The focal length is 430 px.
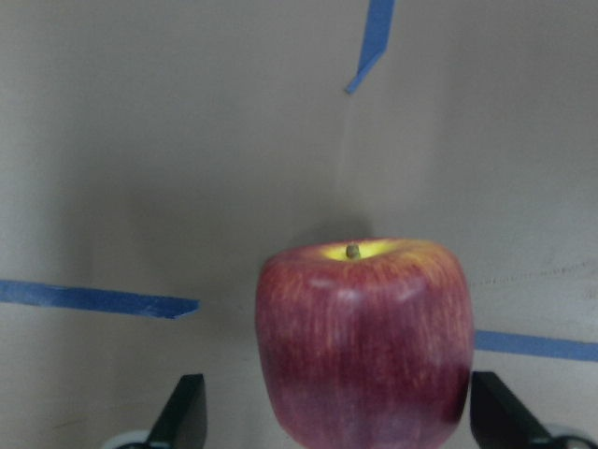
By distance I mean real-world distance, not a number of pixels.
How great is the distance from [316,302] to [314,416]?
0.04 meters

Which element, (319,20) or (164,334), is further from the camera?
(164,334)

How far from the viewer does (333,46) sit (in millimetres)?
169

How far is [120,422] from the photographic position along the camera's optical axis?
0.20m

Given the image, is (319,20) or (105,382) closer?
(319,20)

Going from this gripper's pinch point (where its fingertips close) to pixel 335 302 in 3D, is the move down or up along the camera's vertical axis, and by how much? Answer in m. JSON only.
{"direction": "up", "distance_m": 0.034}

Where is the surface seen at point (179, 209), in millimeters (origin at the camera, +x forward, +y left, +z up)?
(179, 50, 7)

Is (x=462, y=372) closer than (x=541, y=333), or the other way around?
(x=462, y=372)

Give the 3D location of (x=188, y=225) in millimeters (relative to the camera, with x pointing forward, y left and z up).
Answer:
(180, 47, 0)

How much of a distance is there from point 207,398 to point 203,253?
0.07m

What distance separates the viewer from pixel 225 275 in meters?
0.19

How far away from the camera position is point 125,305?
18.6 cm

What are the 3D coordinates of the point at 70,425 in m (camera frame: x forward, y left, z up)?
(0.197, 0.105, -0.091)

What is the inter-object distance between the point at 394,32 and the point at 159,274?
0.14 m

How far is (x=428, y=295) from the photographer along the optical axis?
0.14m

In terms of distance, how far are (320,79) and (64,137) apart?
0.339ft

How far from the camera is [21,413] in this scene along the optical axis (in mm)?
194

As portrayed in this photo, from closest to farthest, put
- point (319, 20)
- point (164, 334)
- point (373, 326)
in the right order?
point (373, 326) → point (319, 20) → point (164, 334)

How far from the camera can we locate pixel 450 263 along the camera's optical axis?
6.26 inches

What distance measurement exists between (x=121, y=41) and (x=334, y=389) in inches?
5.77

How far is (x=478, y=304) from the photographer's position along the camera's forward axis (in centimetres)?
19.7

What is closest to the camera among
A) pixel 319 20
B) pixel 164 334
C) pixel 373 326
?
pixel 373 326

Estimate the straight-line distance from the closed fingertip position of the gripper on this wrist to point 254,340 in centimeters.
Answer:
4.8

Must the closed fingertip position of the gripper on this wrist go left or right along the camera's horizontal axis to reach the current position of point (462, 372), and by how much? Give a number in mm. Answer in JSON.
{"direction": "right", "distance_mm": 41}

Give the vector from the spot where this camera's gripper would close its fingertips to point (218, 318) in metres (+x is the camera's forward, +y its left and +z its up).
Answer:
(0.030, 0.049, 0.017)

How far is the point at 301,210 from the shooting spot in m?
0.18

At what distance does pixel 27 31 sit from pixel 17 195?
6.3cm
